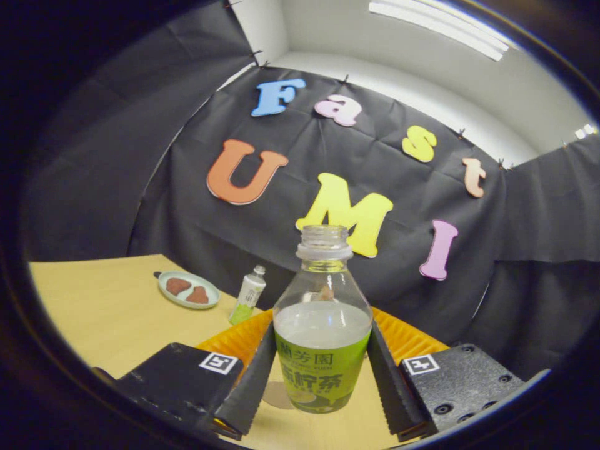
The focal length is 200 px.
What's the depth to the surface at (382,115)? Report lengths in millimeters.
roughly 783 millimeters

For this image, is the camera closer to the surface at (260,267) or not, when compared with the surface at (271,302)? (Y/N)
Y

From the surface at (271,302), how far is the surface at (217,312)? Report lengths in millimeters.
roughly 232 millimeters

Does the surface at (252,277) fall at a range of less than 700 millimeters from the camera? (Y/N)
Y

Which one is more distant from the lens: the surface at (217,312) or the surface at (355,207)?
the surface at (355,207)

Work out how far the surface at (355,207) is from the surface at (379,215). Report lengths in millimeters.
roughly 102 millimeters

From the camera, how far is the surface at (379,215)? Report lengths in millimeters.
roughly 740 millimeters

